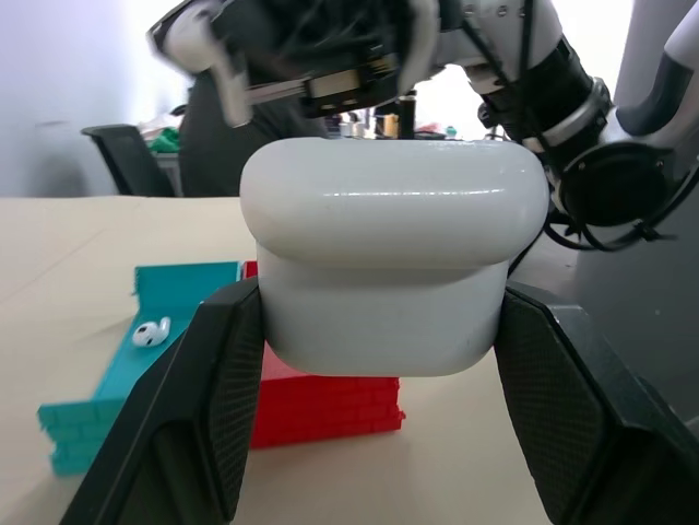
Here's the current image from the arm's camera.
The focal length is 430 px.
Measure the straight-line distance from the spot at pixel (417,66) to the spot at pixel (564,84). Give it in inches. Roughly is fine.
6
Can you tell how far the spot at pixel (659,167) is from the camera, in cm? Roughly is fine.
29
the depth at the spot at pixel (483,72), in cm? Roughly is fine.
26
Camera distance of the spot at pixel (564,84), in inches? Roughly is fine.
11
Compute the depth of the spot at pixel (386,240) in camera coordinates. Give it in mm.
72
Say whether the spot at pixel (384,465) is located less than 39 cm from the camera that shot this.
yes
